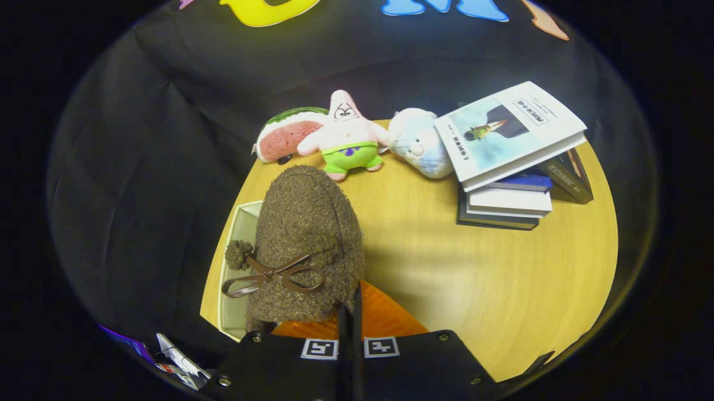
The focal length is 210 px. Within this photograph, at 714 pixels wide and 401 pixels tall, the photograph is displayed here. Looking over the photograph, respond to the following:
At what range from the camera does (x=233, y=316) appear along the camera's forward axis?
25.0 centimetres

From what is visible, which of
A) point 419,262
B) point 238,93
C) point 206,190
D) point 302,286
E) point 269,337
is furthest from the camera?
point 206,190

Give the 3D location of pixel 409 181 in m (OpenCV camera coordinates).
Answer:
(0.116, -0.049, 0.454)

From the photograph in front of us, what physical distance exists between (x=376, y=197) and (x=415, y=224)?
111 millimetres

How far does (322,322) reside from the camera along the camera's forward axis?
0.296 ft

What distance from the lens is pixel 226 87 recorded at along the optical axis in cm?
55.7

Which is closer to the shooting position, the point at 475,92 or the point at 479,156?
the point at 479,156

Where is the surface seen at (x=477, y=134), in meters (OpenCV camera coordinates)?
(0.194, -0.121, 0.278)

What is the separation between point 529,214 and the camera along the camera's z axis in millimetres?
279

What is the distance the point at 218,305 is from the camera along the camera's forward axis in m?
0.236

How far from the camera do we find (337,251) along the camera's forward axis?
12.1 centimetres

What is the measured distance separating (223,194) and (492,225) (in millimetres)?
1072

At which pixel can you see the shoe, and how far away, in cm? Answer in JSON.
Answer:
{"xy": [306, 244], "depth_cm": 11.7}

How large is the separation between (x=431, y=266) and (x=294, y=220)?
301mm

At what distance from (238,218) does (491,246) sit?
465 mm

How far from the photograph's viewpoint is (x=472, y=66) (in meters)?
0.399

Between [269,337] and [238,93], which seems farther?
[238,93]

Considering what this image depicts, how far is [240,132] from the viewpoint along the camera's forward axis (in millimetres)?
789
